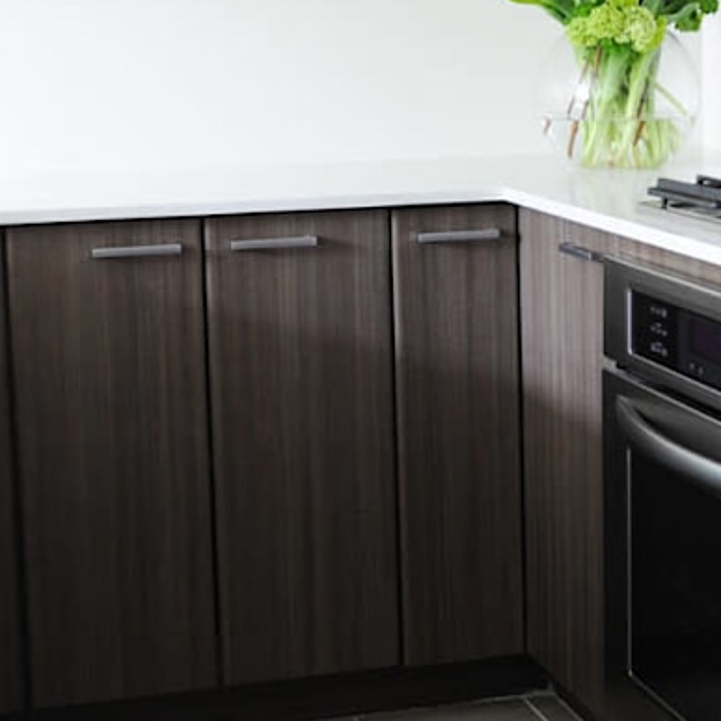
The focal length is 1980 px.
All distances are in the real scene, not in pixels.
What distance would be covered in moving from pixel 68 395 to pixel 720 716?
122 cm

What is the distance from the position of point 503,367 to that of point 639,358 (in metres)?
0.62

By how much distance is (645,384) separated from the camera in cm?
282

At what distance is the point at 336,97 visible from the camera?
12.8 feet

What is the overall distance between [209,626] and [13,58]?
114 centimetres

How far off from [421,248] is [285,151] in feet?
2.03

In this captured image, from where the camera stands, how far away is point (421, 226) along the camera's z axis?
11.0ft

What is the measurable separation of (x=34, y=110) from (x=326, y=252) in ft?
2.49

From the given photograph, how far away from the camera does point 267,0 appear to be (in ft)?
12.6

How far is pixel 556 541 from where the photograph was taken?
3319mm

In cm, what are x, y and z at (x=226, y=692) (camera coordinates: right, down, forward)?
(-23, 57, 345)

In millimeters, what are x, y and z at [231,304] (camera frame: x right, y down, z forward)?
(-214, -93, 3301)

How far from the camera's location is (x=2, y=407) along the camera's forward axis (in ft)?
10.7

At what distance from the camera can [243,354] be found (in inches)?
131

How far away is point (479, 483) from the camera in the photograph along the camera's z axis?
3.46 m

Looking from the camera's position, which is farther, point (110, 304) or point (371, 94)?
point (371, 94)

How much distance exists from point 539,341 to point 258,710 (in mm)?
815

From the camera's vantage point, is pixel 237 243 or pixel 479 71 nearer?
pixel 237 243

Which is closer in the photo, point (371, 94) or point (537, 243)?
point (537, 243)

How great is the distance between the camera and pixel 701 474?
258 centimetres

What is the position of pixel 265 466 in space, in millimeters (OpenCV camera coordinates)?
(-160, 179, 3367)
